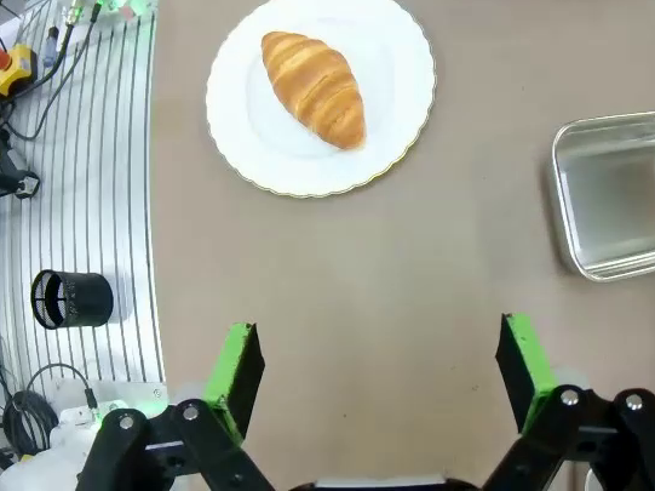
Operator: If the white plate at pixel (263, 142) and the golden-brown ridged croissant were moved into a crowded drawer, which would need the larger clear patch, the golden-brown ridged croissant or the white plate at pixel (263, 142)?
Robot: the white plate
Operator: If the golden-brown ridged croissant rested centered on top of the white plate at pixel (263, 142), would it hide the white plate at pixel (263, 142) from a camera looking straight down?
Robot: no
